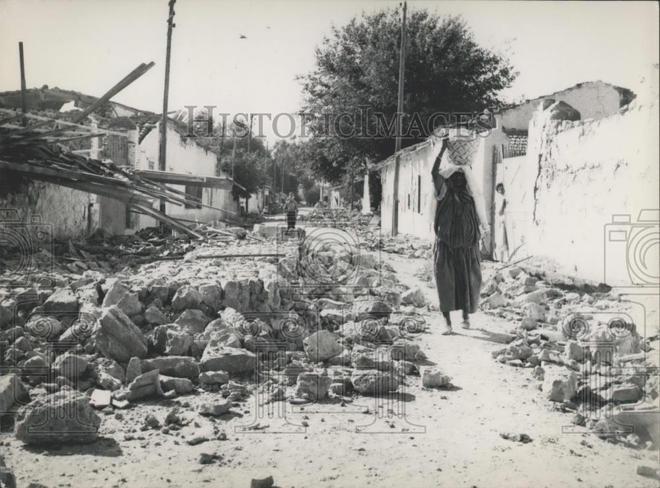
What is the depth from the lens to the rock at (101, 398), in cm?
373.1
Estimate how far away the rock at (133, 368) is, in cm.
398.6
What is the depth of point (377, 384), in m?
3.959
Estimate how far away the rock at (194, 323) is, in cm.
482.0
